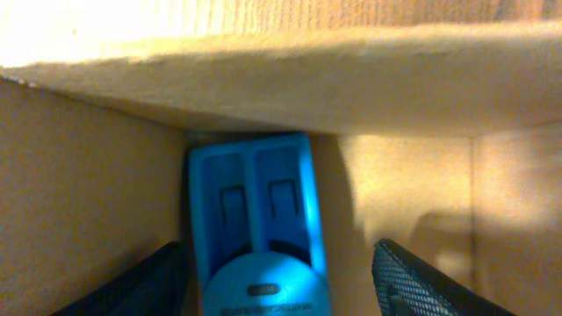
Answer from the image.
Query: please estimate depth for the spot at (267,211)
Result: about 11.4 cm
Query: Pick the farther one: the spot at (451,13) or the spot at (251,239).
Result: the spot at (451,13)
Query: Is the camera more than 24 cm away from the spot at (531,187)?
Result: nope
